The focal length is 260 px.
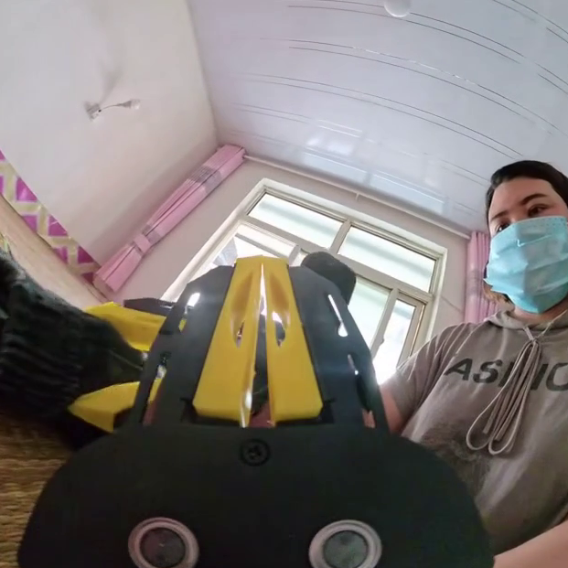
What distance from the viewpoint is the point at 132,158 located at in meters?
2.789

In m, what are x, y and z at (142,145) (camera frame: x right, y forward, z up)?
(-1.895, 2.796, 1.827)

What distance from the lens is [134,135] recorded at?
8.858ft

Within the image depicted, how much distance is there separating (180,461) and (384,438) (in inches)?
1.84

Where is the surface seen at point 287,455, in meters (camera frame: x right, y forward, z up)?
(0.001, 0.051, -0.038)

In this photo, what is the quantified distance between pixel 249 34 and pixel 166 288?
3.195 metres

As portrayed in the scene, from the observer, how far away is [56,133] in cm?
213.2

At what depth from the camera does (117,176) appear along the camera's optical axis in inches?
109.19

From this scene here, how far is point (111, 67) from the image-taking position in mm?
2056

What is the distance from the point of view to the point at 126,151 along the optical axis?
2714 millimetres

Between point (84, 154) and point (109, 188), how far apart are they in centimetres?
60.3

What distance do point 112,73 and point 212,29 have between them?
148.0 cm

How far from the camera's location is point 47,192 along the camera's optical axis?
91.02 inches

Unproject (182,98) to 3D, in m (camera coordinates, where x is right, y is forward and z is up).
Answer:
(-1.393, 2.812, 2.571)

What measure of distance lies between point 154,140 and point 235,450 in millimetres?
3838

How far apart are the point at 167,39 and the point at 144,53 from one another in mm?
377

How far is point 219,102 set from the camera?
10.236 ft

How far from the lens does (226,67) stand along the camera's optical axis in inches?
98.04
